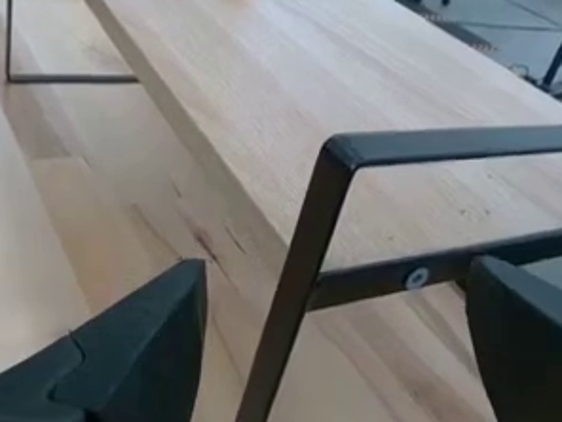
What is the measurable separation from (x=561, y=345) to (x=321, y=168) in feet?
0.21

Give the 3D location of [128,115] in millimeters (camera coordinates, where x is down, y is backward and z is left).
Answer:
(-77, -485, 122)

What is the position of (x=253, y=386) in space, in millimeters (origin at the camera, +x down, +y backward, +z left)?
(46, -163, 7)

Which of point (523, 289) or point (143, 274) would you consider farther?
point (143, 274)

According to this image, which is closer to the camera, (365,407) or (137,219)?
(365,407)

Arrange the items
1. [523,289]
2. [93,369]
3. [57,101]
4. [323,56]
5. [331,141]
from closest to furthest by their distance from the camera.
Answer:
[93,369], [523,289], [331,141], [323,56], [57,101]

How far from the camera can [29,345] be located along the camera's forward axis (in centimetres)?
28.4

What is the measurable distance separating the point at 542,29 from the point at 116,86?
193.98 inches

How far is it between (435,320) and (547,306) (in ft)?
0.97

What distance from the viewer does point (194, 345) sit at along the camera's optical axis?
0.10 meters

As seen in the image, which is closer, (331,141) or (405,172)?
(331,141)

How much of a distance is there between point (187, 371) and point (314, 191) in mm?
52

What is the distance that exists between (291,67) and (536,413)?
0.608ft

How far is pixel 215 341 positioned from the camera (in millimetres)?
315

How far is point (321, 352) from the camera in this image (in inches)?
12.82

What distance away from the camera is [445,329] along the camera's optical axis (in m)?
0.36

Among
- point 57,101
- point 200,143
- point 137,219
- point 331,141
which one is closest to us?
point 331,141

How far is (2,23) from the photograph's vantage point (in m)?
0.57

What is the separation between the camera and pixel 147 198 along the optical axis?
39.9 centimetres

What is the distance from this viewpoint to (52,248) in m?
0.34

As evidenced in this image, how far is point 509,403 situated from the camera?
3.54 inches

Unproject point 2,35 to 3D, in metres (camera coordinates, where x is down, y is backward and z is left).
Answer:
(-0.161, -0.547, 0.254)

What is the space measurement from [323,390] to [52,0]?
538mm
